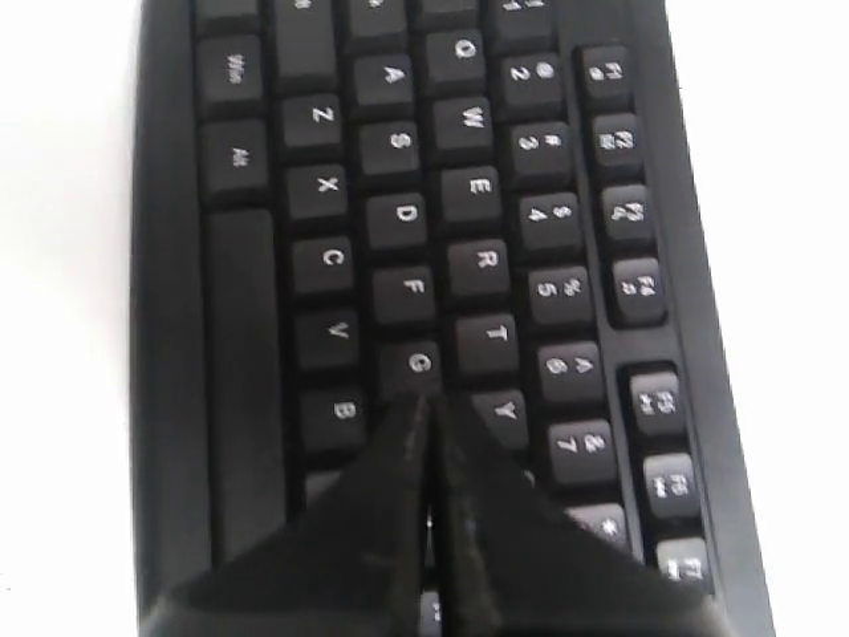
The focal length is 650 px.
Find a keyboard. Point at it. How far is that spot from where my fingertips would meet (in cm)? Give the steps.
Where the fingertips would meet: at (431, 475), depth ~ 12.0 cm
Keyboard: at (399, 195), depth ~ 16.6 cm
Ahead = object depth - fingertip depth = 16.6 - 12.0 = 4.6 cm
Right of the fingertips ~ -0.8 cm
Down from the fingertips ~ -5.8 cm
Straight-line distance = sqrt(ahead**2 + right**2 + down**2) = sqrt(4.6**2 + (-0.8)**2 + (-5.8)**2) = 7.4 cm
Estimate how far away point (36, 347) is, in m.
0.18
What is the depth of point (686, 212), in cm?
16.9
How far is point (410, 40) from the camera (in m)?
0.18
